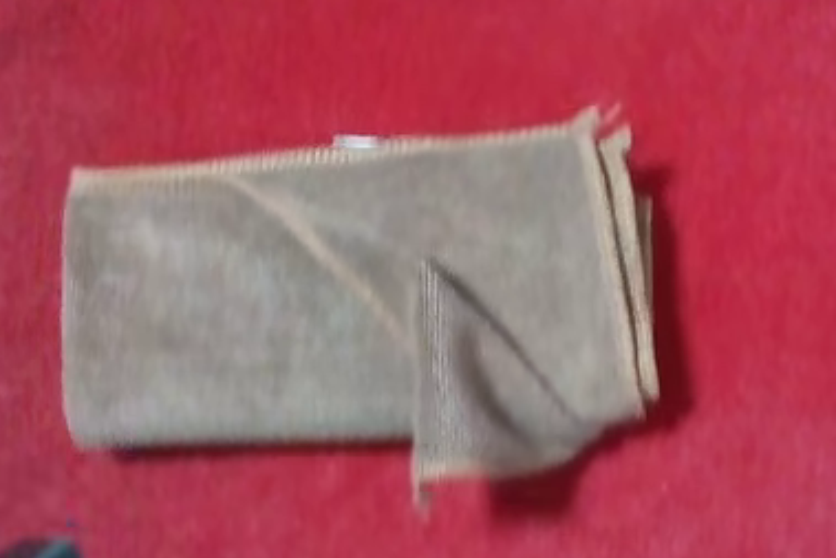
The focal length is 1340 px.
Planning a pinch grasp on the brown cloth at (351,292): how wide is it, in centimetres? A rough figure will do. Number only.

9

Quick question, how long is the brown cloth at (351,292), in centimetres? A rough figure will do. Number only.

18

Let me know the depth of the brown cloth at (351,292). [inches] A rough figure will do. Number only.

16

